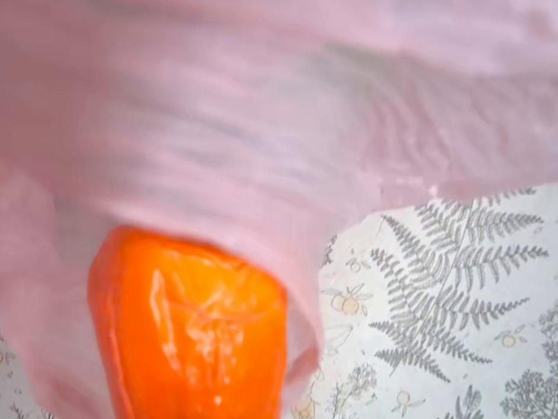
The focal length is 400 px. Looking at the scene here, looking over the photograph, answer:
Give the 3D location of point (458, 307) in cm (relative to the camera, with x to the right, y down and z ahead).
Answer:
(11.3, 6.1, 28.4)

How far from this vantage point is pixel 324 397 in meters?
0.277

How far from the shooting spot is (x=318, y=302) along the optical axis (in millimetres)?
273

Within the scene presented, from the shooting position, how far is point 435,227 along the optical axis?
11.06 inches

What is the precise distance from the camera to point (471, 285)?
284 mm

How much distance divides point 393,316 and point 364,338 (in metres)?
0.023

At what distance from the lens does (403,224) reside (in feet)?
0.915

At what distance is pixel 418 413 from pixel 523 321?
0.284 ft

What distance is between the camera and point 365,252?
27.7 centimetres

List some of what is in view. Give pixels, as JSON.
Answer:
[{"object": "glossy orange toy carrot", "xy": [194, 378]}, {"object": "thin translucent pink plastic bag", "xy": [208, 36]}]

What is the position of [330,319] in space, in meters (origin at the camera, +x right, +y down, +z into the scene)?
(0.032, 0.069, 0.276)

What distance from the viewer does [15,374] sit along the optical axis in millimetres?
259

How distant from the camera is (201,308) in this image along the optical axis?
64mm

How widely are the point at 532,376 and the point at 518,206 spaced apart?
0.336ft
